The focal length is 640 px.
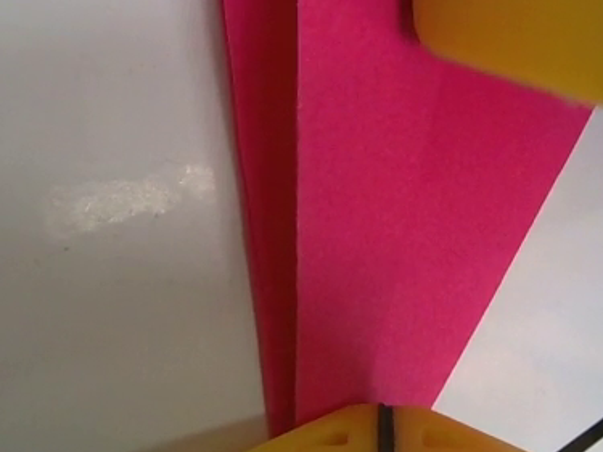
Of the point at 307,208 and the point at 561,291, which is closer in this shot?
the point at 307,208

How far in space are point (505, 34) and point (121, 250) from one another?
0.05m

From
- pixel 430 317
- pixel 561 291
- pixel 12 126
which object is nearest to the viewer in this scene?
pixel 12 126

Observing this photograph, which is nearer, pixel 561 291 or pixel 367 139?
pixel 367 139

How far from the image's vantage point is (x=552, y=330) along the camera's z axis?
0.12m

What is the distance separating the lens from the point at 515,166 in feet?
0.36

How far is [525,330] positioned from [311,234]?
5.2cm

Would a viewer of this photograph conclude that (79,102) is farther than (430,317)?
No

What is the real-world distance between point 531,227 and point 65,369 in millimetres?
81

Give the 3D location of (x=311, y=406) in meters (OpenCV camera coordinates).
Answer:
(0.002, 0.025, 0.089)

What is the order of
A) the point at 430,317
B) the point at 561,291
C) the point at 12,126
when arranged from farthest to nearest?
1. the point at 561,291
2. the point at 430,317
3. the point at 12,126

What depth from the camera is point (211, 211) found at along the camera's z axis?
85 mm

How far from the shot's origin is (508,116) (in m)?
0.11

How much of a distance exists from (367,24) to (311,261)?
0.112 feet

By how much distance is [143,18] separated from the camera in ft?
0.26

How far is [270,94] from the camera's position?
8.5 cm

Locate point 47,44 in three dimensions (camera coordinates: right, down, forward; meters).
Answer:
(-0.029, -0.021, 0.075)

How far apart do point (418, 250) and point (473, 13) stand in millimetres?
38

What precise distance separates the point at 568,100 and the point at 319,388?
0.236 feet

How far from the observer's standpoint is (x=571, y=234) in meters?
0.12

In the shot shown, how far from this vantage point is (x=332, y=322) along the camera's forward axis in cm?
9.0

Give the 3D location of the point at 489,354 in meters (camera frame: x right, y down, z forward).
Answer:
(0.033, 0.023, 0.110)

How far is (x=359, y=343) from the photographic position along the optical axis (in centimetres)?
9.2
